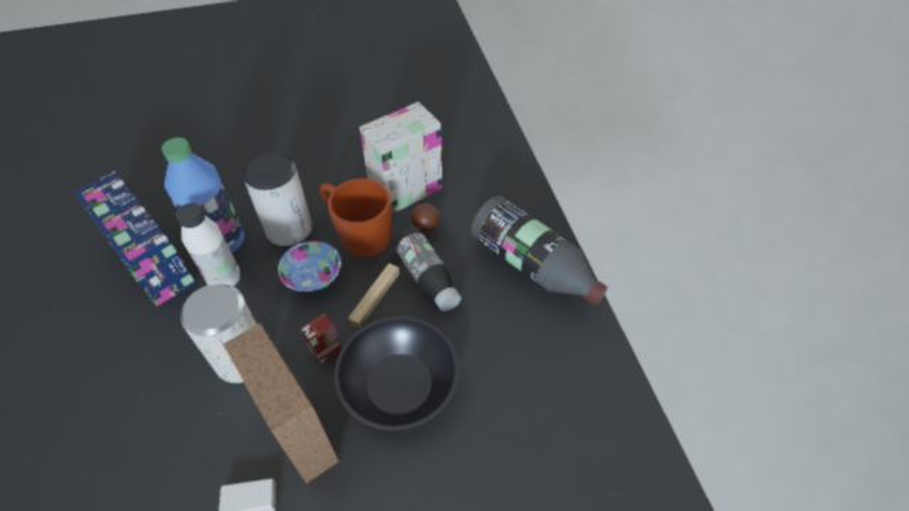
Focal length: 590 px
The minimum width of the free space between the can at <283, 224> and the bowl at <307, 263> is 20 mm.
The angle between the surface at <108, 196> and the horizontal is 0°.
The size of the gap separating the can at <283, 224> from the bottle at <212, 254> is 58 mm.
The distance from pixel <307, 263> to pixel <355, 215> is 98 mm.
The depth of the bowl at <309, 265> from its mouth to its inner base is 21 mm.
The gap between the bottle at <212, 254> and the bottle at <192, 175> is 15 mm.
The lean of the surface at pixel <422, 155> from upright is 0°.
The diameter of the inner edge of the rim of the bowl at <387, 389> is 134 mm.
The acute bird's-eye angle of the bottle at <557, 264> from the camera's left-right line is 44°.
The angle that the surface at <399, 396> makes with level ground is 0°.
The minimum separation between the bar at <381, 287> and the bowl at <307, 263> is 47 mm.
